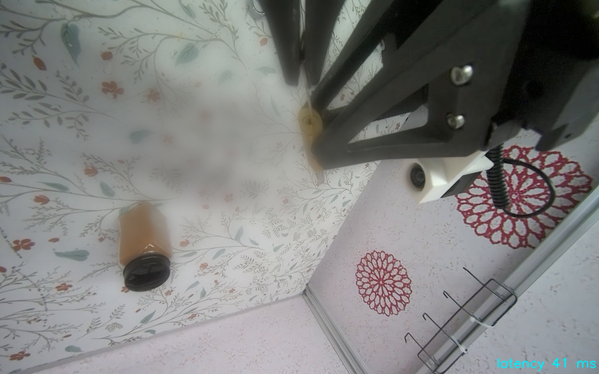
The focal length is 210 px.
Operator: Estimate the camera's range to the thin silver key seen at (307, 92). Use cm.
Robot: around 9.8 cm
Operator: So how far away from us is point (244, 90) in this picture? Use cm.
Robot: around 29.3 cm
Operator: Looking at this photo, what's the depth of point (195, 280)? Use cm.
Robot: around 42.3 cm
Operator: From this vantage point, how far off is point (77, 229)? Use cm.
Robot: around 26.4 cm
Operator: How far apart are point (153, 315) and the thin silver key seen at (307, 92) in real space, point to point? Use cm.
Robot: around 50.2 cm
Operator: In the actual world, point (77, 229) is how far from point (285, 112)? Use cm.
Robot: around 31.8 cm
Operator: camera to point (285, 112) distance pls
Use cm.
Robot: around 34.6 cm
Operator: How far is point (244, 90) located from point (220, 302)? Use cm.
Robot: around 45.2 cm
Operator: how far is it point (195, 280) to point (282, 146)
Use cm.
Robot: around 30.6 cm
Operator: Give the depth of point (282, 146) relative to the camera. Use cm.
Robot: around 37.7 cm
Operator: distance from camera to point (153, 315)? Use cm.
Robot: around 40.6 cm
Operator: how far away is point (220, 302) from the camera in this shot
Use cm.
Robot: around 50.4 cm
